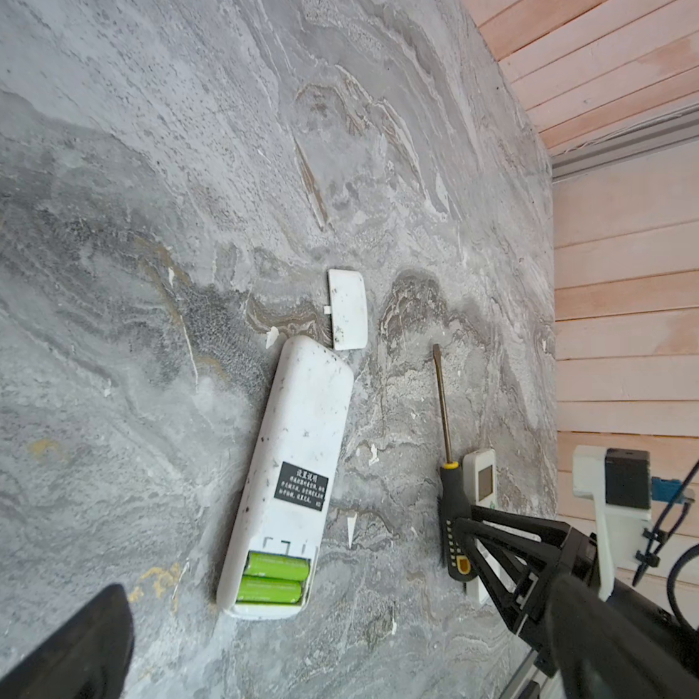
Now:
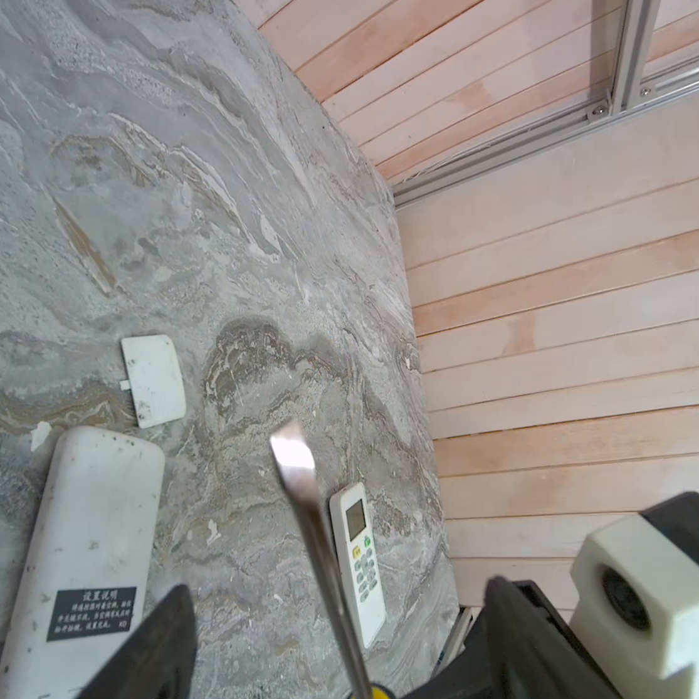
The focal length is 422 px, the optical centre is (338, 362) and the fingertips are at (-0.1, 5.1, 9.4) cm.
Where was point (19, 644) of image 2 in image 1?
[256, 493]
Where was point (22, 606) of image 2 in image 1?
[258, 466]
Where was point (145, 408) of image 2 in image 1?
[340, 333]
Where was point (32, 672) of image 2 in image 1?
[264, 518]
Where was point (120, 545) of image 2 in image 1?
[321, 440]
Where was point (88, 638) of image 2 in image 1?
[297, 506]
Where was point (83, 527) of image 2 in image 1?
[301, 417]
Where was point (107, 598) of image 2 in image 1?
[311, 479]
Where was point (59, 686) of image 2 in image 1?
[277, 535]
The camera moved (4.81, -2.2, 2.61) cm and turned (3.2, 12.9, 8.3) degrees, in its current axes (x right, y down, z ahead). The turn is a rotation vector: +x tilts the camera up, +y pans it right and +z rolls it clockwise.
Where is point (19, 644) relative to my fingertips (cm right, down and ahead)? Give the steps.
Same point in image 1: (256, 493)
Lens distortion: small
Without the rotation = (256, 493) rotated by (-3.2, -12.9, -8.3) degrees = (173, 548)
Parallax in x = 173 - 19 = 154 px
Pixels from centre = 173 - 338 = -165 px
Depth = (focal length × move right - pixels from centre × move ahead) / parallax = (422 × 4.81 - (-165) × 2.61) / 154 = (2029.82 - (-430.65)) / 154 = 2460.47 / 154 = 16.0 cm
Right of the camera ≈ -12.1 cm
Down from the camera ≈ 10.0 cm
From the fingertips = (right, down, depth) - fingertips = (-12.1, 10.0, 16.0) - (-0.1, 5.1, 9.4) = (-12.0, 4.9, 6.6) cm
Is that point where the fingertips would close? no
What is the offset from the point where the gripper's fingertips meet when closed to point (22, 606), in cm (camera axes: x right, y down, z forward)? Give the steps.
Same point in image 1: (258, 466)
Lens distortion: small
Without the rotation = (258, 466) rotated by (-3.2, -12.9, -8.3) degrees = (171, 518)
Parallax in x = 171 - 22 = 149 px
Pixels from centre = 171 - 338 = -167 px
Depth = (focal length × move right - pixels from centre × move ahead) / parallax = (422 × 4.81 - (-167) × 2.61) / 149 = (2029.82 - (-435.87)) / 149 = 2465.69 / 149 = 16.5 cm
Right of the camera ≈ -12.3 cm
Down from the camera ≈ 8.9 cm
From the fingertips = (right, down, depth) - fingertips = (-12.3, 8.9, 16.5) - (-0.1, 5.1, 9.4) = (-12.2, 3.8, 7.1) cm
Is that point where the fingertips would close? no
